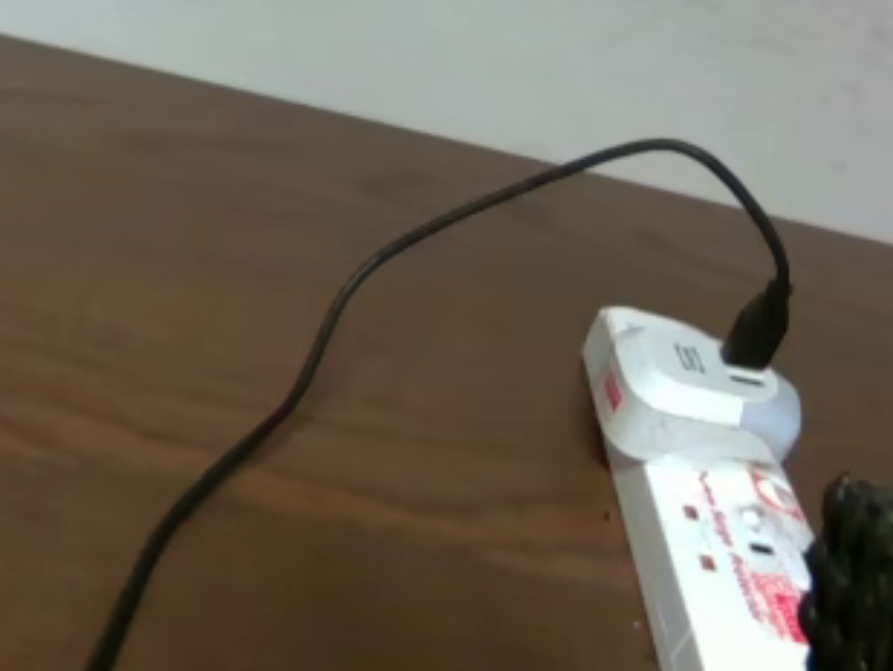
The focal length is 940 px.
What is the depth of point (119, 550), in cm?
29.5
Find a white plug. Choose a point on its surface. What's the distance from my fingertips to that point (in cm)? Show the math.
Where the fingertips would meet: at (327, 601), depth: about 9.5 cm
White plug: at (700, 417), depth: about 33.9 cm
Forward = object depth - fingertip depth = 33.9 - 9.5 = 24.4 cm
Right of the fingertips: about 13.5 cm
Down from the fingertips: about 2.4 cm
Straight-line distance = sqrt(forward^2 + right^2 + down^2) = sqrt(24.4^2 + 13.5^2 + 2.4^2) = 28.0 cm
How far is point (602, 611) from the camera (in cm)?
30.8
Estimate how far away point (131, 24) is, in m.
0.60
